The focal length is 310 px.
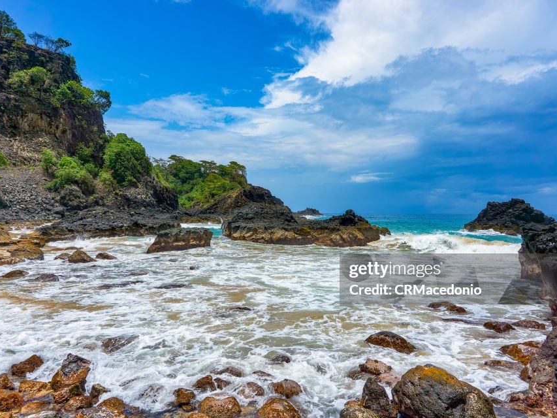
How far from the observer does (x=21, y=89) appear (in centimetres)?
3821

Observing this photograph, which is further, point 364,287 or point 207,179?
point 207,179

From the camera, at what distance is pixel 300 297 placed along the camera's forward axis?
8423mm

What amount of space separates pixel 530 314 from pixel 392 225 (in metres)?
57.7

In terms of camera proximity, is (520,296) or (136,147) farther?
(136,147)

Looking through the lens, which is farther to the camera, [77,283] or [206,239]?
[206,239]

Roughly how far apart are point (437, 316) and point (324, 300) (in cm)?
264

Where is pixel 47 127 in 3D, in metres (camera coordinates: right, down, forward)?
(-30.48, -10.80, 40.05)

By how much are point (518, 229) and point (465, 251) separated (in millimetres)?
22532

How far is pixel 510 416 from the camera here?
332 cm

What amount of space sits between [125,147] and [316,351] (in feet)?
145

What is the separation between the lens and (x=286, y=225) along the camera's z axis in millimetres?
25512

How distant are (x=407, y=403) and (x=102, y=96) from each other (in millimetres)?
62065

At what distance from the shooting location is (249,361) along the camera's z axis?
4614 millimetres

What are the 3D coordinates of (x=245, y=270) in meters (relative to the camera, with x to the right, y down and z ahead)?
(-1.34, 2.48, 12.39)

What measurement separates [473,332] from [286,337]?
3550 millimetres

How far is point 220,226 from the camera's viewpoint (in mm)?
39265

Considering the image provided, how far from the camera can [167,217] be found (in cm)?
3097

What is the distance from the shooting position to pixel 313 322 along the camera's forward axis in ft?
21.0

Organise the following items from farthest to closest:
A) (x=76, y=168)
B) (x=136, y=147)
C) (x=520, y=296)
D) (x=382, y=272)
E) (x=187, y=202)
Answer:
1. (x=187, y=202)
2. (x=136, y=147)
3. (x=76, y=168)
4. (x=382, y=272)
5. (x=520, y=296)

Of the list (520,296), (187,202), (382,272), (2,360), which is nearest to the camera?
(2,360)

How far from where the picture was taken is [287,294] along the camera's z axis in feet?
28.5

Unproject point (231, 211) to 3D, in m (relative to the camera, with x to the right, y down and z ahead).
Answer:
(-7.41, 0.38, 47.83)
